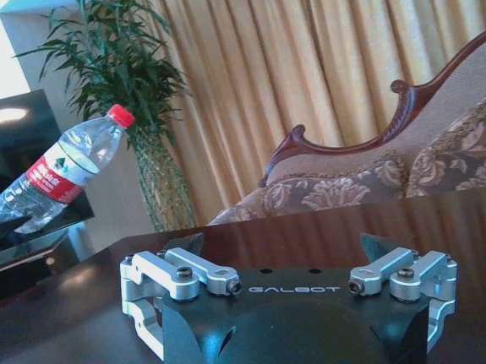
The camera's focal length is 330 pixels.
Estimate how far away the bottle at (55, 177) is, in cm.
42.0
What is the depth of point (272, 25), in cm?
230.8
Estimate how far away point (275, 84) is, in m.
2.414
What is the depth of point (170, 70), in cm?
215.5
